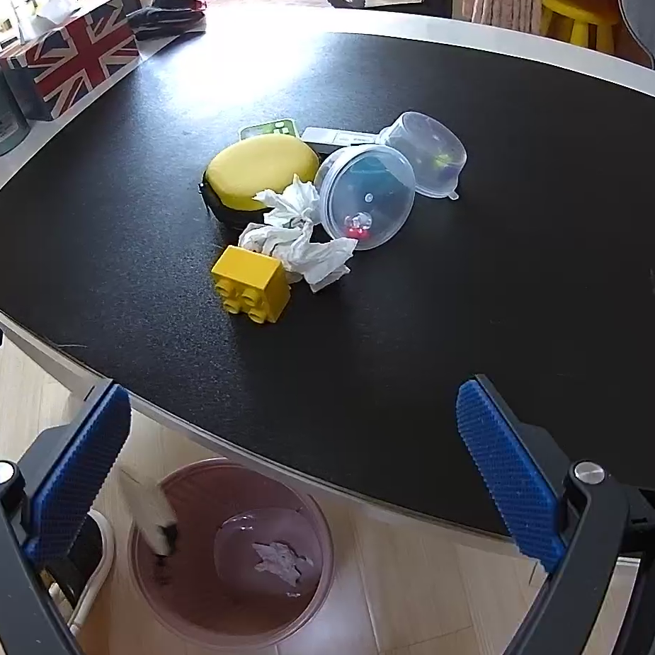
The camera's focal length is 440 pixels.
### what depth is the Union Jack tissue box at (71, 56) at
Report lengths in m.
0.427 m

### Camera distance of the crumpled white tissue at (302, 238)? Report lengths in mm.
208 mm

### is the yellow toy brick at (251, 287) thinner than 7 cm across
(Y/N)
Y

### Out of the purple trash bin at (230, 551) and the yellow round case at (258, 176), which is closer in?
the yellow round case

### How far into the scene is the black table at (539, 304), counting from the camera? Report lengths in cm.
20.9 cm

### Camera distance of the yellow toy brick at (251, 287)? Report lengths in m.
0.209 m

